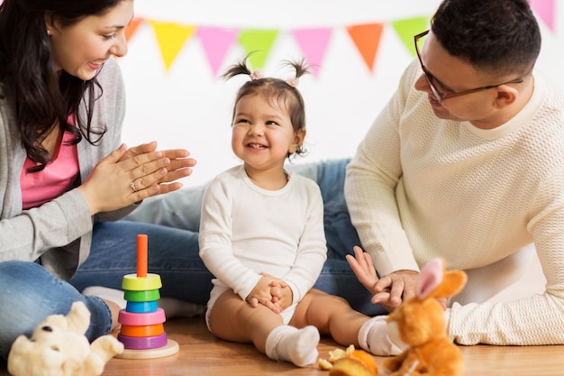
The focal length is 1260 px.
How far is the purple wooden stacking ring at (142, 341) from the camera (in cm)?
204.3
